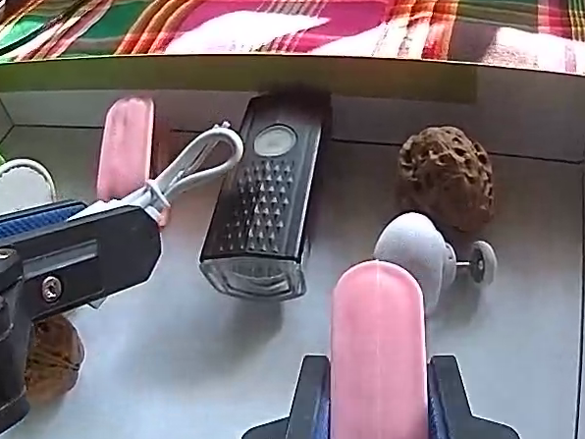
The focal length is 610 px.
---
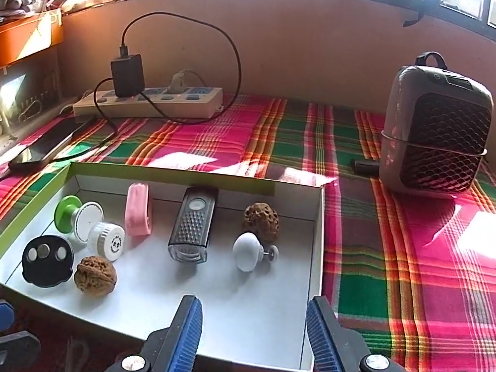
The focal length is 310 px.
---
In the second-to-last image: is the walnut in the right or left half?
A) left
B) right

B)

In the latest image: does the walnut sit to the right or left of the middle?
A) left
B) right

A)

